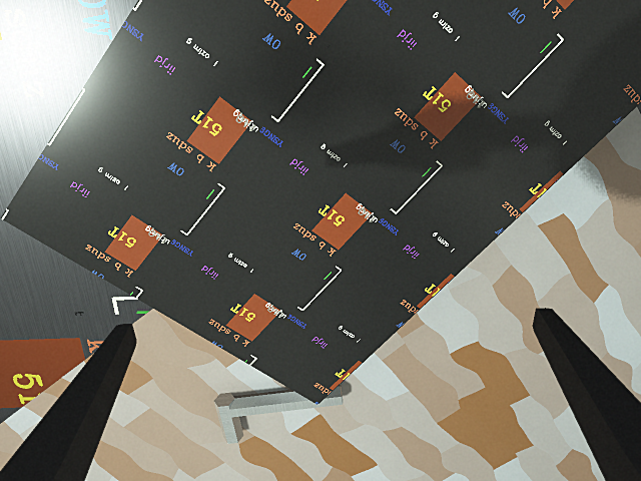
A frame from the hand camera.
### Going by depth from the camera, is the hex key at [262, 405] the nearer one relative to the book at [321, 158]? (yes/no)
No

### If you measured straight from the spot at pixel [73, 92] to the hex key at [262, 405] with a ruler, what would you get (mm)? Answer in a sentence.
The distance separating the spot at pixel [73, 92] and the hex key at [262, 405] is roughly 153 millimeters.

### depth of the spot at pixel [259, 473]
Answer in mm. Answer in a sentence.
The estimated depth of the spot at pixel [259, 473] from the camera is 289 millimeters.

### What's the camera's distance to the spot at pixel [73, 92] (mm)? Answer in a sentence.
The spot at pixel [73, 92] sits 196 millimeters from the camera.

